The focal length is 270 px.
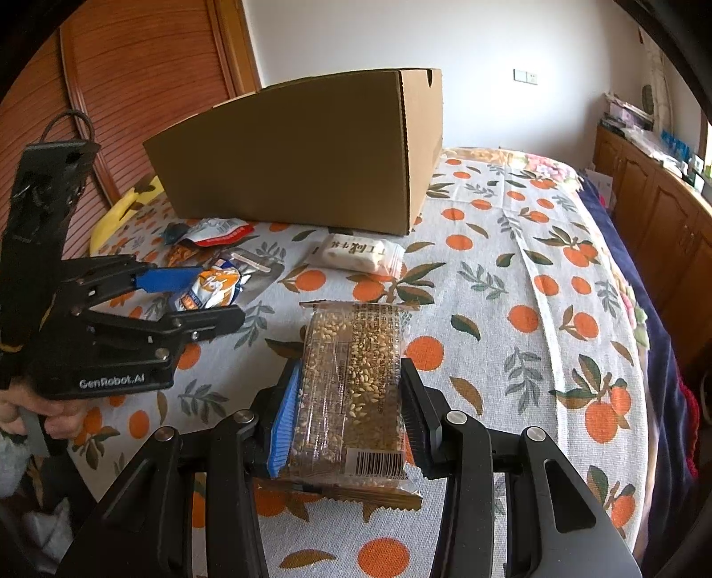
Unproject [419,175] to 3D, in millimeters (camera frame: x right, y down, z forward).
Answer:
(56, -94, 200)

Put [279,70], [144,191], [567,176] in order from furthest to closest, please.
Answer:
1. [279,70]
2. [567,176]
3. [144,191]

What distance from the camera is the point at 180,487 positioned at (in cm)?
5.1

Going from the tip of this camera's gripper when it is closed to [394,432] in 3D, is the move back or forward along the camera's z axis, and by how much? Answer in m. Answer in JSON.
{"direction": "back", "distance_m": 0.039}

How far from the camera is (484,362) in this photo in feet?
0.414

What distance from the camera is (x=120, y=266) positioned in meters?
0.144

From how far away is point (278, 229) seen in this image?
24.0 cm

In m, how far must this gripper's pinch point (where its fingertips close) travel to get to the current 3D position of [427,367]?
0.038

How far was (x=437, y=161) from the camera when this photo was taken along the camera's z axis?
0.947 feet

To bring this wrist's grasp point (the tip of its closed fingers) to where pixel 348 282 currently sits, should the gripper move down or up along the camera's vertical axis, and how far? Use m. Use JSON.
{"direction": "up", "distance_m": 0.044}

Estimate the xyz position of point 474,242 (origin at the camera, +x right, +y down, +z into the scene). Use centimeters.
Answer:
(9.5, -3.9, 19.1)

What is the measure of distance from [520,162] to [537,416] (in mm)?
1160

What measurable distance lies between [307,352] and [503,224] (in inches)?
7.60

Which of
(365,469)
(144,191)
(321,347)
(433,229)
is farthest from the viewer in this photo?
(144,191)

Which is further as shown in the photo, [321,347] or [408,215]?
[408,215]

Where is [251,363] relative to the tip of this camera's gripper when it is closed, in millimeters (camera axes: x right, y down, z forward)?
(-56, 3, 17)

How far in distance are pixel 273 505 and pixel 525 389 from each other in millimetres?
131

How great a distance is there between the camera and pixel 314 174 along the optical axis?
0.190 meters

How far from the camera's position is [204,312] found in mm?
141

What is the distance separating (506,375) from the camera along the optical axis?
0.118m

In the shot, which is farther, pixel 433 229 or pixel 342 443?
pixel 433 229

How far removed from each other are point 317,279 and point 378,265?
1.70 inches

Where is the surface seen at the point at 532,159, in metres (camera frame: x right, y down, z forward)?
(0.780, -0.569, 0.871)

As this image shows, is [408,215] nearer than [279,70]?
Yes

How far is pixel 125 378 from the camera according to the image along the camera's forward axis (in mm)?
85

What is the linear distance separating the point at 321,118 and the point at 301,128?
1.8cm

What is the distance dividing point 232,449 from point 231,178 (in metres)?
0.233
